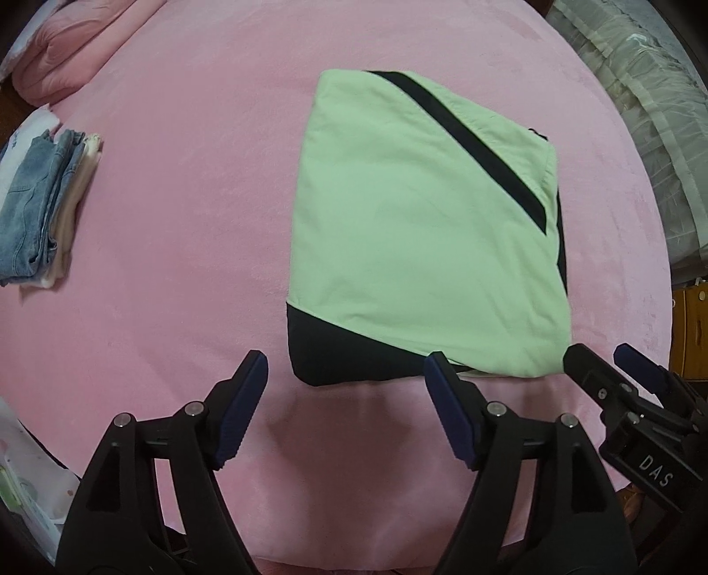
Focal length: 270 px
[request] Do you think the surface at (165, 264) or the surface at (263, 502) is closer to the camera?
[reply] The surface at (263, 502)
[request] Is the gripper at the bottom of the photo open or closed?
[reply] It is open.
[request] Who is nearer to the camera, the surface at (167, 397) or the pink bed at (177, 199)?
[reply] The surface at (167, 397)
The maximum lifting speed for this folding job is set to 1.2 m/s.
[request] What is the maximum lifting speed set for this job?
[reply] 1.2 m/s
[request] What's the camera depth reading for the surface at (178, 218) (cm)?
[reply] Approx. 24.7 cm
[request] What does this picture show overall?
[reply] Black gripper fingers reach over a pink, bed-like surface with a folded light green and black cloth item in the middle and a small stack of folded clothes at the left.
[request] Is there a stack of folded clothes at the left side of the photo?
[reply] Yes, a small stack of folded clothes sits at the left.
